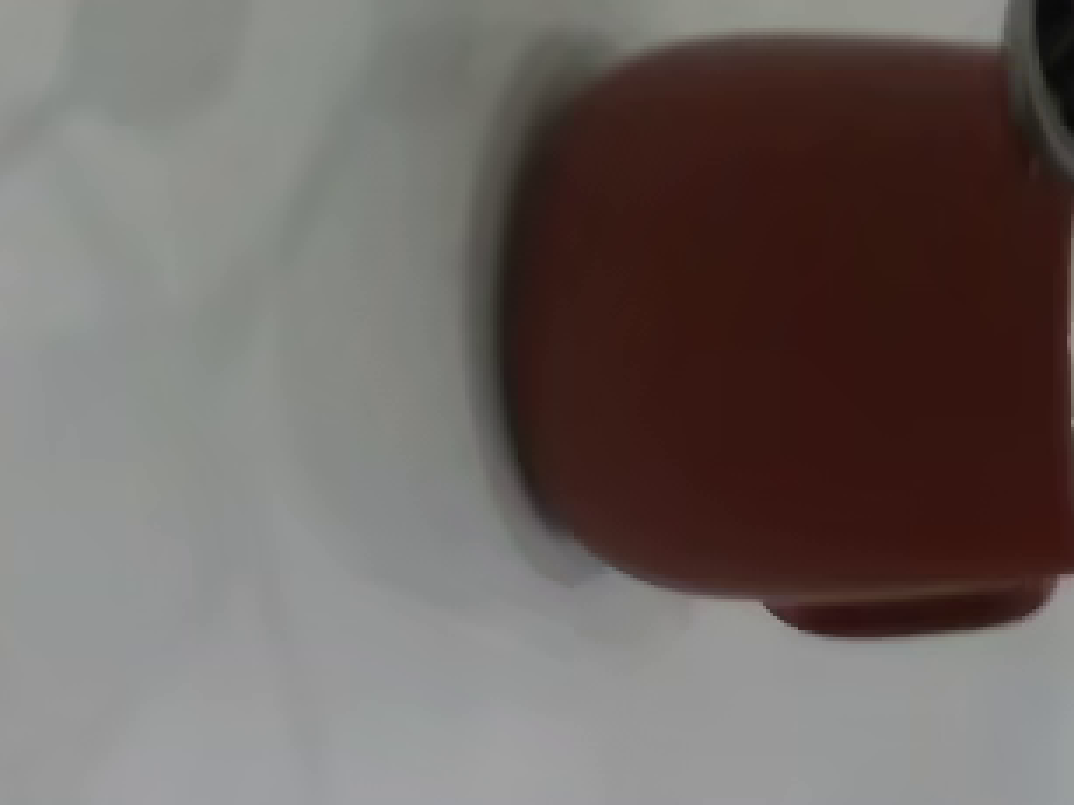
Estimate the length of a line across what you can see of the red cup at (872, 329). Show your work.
Real size ≈ 8.7 cm
Endpoints: (500, 349), (1073, 319)
Size in pixels = √((1073 − 500)² + (349 − 319)²) = 574 px
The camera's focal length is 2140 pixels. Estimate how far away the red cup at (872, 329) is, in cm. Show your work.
Distance from the camera = focal length × real size / size in pixels = 2140 × 8.7 / 574 = 32.4 cm
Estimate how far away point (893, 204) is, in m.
0.305
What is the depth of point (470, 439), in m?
0.322
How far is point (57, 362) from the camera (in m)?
0.230
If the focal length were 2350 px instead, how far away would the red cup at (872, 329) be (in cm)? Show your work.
Distance from the camera = focal length × real size / size in pixels = 2350 × 8.7 / 574 = 35.6 cm
